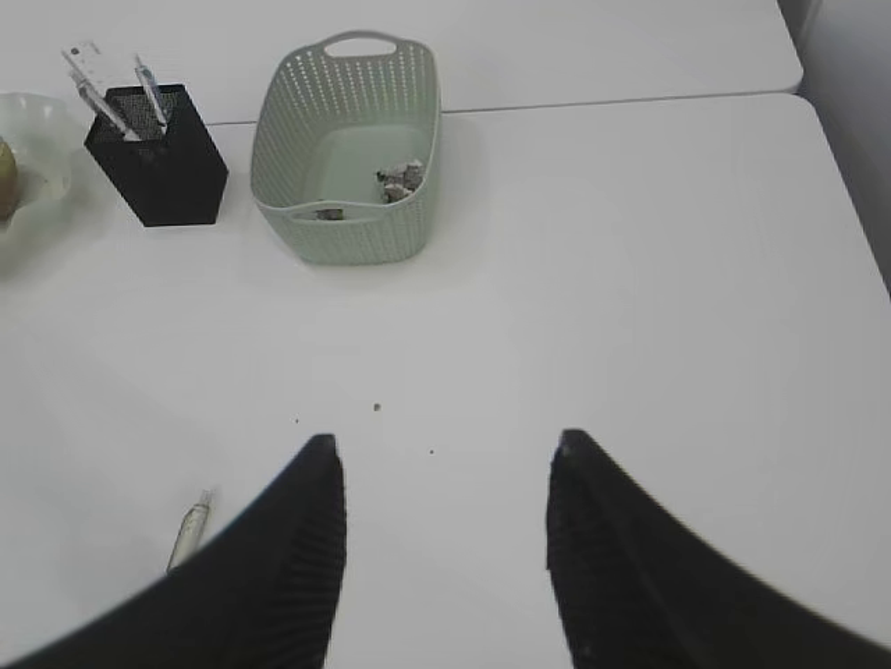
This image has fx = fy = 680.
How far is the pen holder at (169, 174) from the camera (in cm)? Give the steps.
Real span ≈ 9.4 cm
Opposite edges: (112, 182), (206, 132)
Span in the image = √((206 - 112)² + (182 - 132)²) = 106 px
Depth = focal length × real span / span in the image = 680 × 9.4 / 106 = 60.3 cm
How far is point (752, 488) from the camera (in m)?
0.48
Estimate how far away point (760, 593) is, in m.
0.07
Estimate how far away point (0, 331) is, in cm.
61.9
